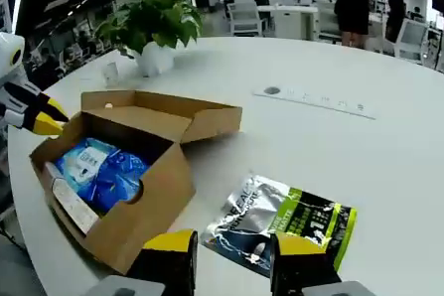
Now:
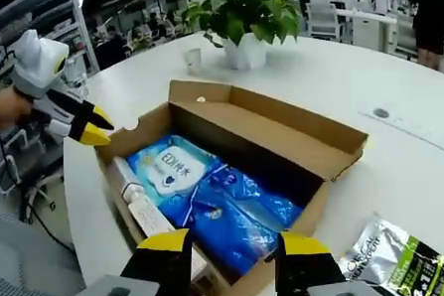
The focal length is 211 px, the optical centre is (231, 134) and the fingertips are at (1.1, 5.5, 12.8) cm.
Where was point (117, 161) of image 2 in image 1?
[47, 165]
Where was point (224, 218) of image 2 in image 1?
[115, 187]
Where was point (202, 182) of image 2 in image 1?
[103, 165]
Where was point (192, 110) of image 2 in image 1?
[98, 114]
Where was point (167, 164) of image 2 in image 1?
[83, 161]
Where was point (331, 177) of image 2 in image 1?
[179, 139]
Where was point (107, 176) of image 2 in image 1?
[41, 180]
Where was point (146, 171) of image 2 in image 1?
[70, 170]
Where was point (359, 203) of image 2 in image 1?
[237, 166]
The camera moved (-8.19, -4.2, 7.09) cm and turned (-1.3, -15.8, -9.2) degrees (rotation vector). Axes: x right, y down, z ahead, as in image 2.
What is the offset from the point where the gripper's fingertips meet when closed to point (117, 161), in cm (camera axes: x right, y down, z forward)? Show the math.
Same point in image 1: (47, 165)
Lens distortion: too large to triangulate
Depth by eye ≈ 29.5 cm
Right of the camera ≈ -17.9 cm
Down from the camera ≈ 4.2 cm
From the fingertips = (right, down, depth) - fingertips = (-17.9, 4.2, 29.5) - (1.1, 5.5, 12.8) = (-19.0, -1.3, 16.7) cm
Would closing now pinch that exact spot? no
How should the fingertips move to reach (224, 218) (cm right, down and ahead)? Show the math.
Same point in image 1: (115, 187)
Lens distortion: noticeable, but triangulation still works here
Corrected for the turn = (115, 187) rotated by (1.3, 15.8, 9.2) degrees = (177, 164)
Parallax in y = 164 - 218 = -54 px
Pixels from centre = 164 - 134 = 30 px
Depth = (focal length * move down - pixels from centre * move ahead) / parallax = (211 * (-4.2) - 30 * 7.09) / (-54) = (-886.2 - 212.7) / (-54) = -1098.9 / (-54) = 20.4 cm
Right of the camera ≈ -0.7 cm
Down from the camera ≈ 8.6 cm
From the fingertips = (right, down, depth) - fingertips = (-0.7, 8.6, 20.4) - (1.1, 5.5, 12.8) = (-1.8, 3.1, 7.6) cm
Would closing now pinch that exact spot? no
